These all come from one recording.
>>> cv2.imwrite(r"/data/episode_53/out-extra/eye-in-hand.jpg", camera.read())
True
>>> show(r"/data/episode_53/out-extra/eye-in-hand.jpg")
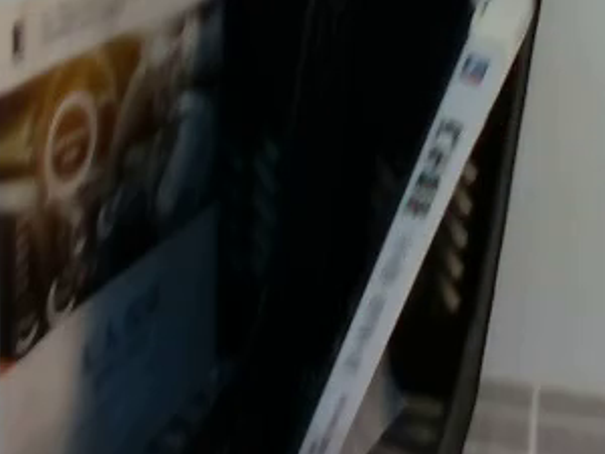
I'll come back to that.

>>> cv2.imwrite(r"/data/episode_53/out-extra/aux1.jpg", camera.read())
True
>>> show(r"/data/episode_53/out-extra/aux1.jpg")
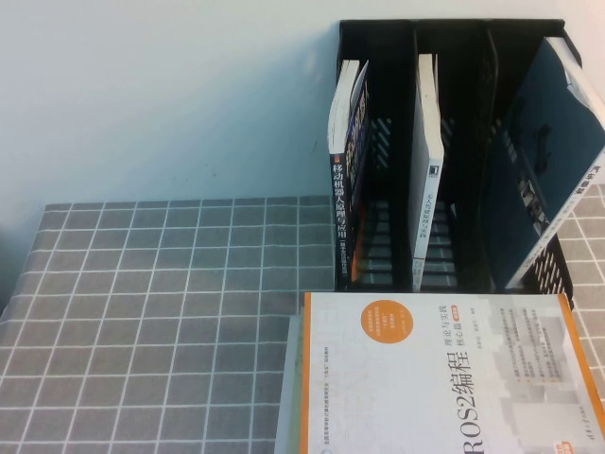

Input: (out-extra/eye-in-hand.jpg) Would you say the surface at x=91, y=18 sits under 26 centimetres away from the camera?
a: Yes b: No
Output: b
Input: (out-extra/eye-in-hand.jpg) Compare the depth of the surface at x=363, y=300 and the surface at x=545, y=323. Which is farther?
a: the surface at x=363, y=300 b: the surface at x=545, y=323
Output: b
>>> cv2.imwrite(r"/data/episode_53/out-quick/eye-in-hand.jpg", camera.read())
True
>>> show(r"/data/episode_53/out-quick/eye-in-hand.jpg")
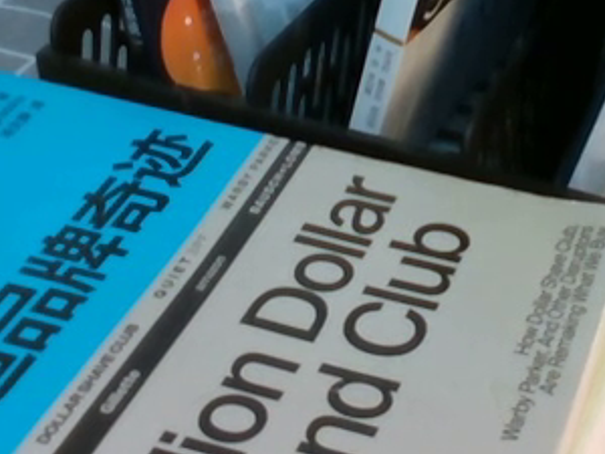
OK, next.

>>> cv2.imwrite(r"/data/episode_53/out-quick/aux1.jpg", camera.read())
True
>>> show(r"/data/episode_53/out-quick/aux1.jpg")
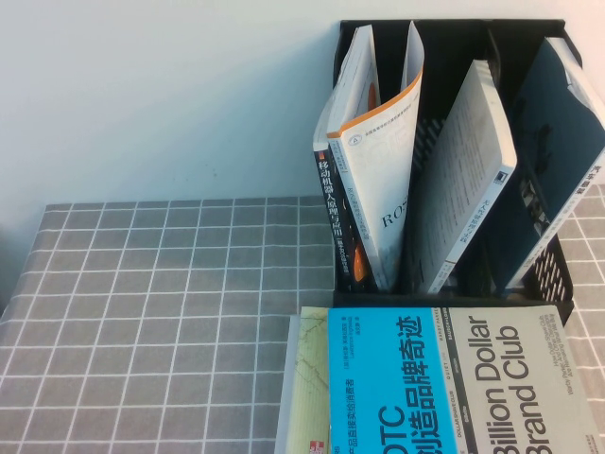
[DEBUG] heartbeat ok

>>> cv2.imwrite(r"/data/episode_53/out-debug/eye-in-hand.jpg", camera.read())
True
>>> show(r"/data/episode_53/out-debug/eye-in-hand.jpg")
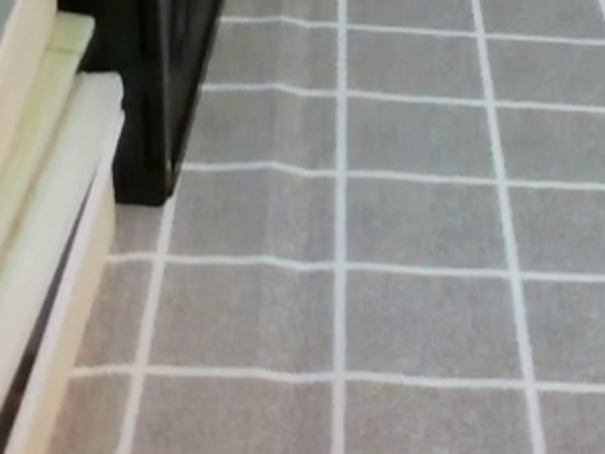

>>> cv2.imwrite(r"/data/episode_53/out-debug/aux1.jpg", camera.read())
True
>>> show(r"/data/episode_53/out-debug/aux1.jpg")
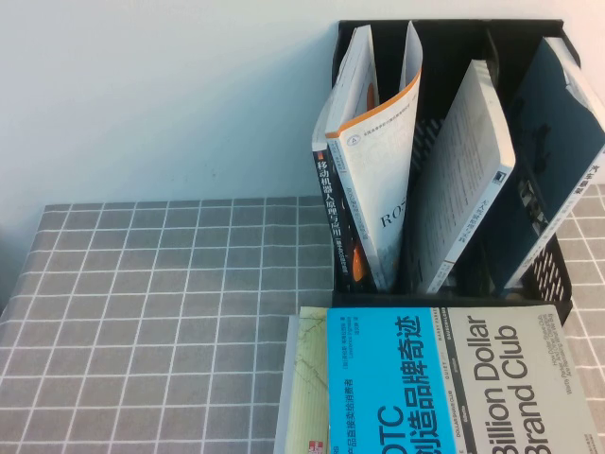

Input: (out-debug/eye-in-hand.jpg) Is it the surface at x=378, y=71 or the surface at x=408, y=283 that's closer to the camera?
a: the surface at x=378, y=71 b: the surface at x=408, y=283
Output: b
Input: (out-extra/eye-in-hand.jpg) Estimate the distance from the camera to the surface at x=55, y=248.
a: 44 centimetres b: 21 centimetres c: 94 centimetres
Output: a
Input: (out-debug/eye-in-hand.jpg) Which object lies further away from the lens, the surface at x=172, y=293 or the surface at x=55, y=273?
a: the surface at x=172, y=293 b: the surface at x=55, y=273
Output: a
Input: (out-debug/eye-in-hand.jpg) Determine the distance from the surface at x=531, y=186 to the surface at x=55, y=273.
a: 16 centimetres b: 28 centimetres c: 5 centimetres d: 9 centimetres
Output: a
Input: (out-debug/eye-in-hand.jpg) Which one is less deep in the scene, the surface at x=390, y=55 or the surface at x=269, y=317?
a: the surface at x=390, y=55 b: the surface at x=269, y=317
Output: b
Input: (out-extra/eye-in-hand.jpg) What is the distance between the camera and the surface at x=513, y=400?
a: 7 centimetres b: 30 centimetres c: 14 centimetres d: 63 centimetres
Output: d
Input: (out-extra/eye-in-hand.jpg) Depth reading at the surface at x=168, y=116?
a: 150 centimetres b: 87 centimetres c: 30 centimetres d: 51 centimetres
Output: d
